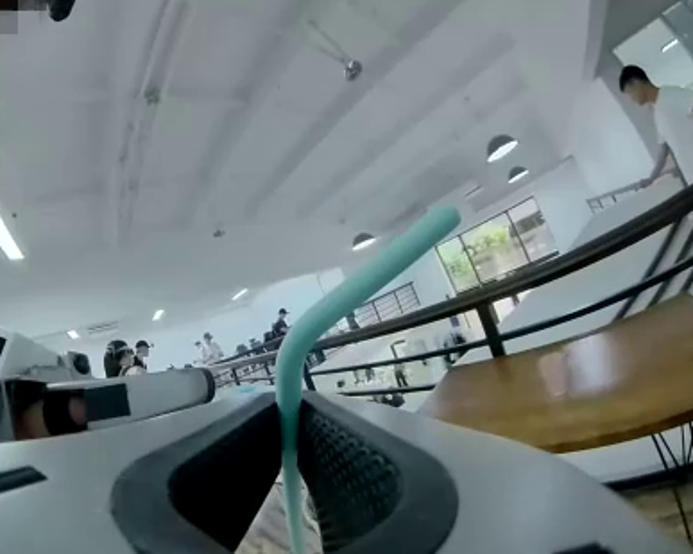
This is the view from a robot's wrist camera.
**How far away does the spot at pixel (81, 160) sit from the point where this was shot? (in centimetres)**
186.5

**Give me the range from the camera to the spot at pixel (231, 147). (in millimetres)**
3233

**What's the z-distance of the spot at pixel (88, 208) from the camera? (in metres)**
2.490

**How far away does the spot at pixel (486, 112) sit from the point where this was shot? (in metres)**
4.833

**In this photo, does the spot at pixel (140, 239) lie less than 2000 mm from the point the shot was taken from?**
no

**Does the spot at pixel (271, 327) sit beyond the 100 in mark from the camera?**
yes

